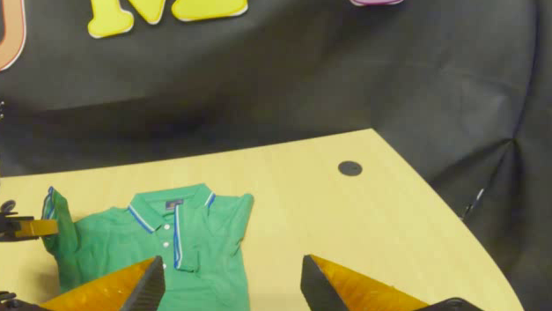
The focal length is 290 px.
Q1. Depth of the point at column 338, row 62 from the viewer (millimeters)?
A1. The depth is 596 millimeters.

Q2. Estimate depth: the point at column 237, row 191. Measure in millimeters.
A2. Estimated at 543 millimeters.

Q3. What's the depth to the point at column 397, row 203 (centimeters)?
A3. Roughly 48.9 centimeters from the viewpoint.

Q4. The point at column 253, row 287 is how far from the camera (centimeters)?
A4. Estimated at 36.0 centimeters.

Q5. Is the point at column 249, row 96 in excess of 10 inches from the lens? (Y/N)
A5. Y

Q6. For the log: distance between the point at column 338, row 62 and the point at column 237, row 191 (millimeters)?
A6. Straight line: 377 millimeters.

